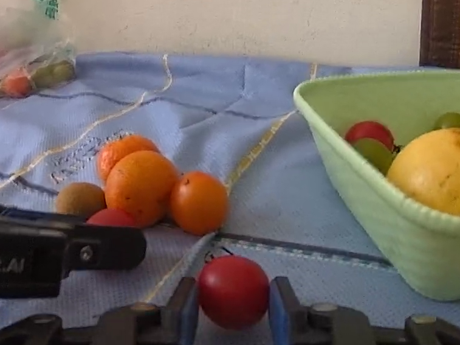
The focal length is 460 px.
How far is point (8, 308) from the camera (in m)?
0.190
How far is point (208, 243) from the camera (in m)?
0.224
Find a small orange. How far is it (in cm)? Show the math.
Pixel: (199, 198)
Opposite edges: (185, 231), (212, 176)
Apparent size = sqrt((212 - 185)**2 + (231 - 176)**2) = 61 px
Actual size ~ 3.1 cm
Distance = focal length * actual size / apparent size = 460 * 3.1 / 61 = 23.4 cm
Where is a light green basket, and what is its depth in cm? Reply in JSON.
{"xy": [453, 258], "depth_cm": 15.3}
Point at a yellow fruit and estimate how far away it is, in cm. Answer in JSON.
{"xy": [453, 170], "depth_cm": 16.9}
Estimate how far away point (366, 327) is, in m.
0.088
